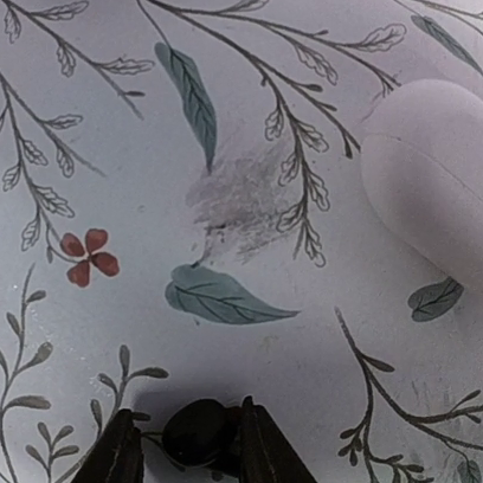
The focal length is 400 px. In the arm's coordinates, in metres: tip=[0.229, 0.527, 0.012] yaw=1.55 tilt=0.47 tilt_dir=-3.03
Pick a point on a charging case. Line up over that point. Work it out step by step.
Charging case: at (455, 184)
Where the gripper would land: (189, 424)
Offset right in the picture ≈ 0.057 m
Offset up in the picture ≈ 0.057 m
Picture right, in the arm's axes = (cos(yaw), sin(yaw)) = (cos(1.55), sin(1.55)) = (0.021, 1.000)
Picture up, in the arm's axes = (-sin(yaw), cos(yaw)) = (-1.000, 0.021)
Move = offset right · picture right + offset up · picture up = 0.057 · (0.021, 1.000) + 0.057 · (-1.000, 0.021) = (-0.056, 0.058) m
New position = tip + move = (0.229, 0.527) + (-0.056, 0.058) = (0.173, 0.585) m
Distance to move = √((-0.056)² + 0.058²) = 0.081 m
Lined up before moving (within 0.02 m)? 0.081 ≥ 0.02, so no
